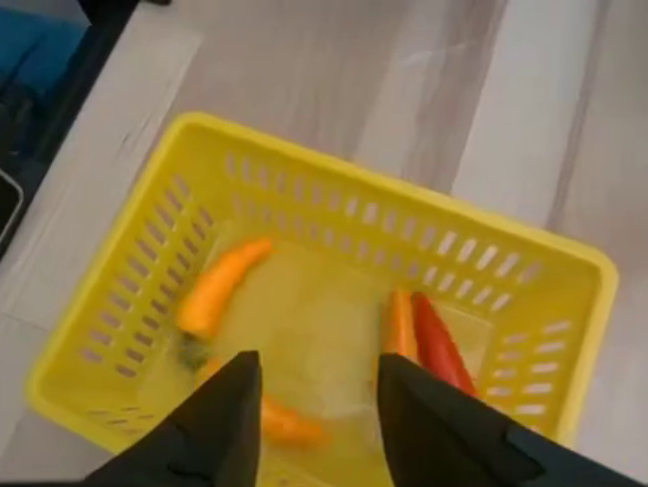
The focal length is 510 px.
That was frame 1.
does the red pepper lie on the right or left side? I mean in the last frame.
right
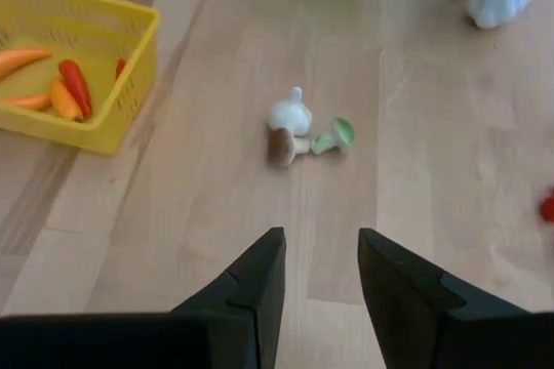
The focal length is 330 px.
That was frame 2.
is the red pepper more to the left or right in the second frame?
left
